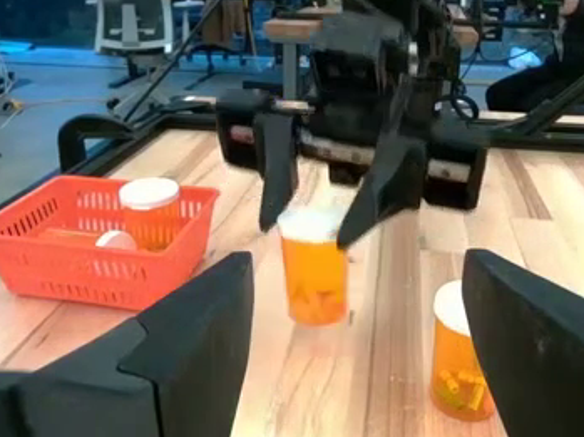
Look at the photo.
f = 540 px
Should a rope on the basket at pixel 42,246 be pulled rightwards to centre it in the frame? yes
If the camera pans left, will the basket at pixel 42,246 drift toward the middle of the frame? yes
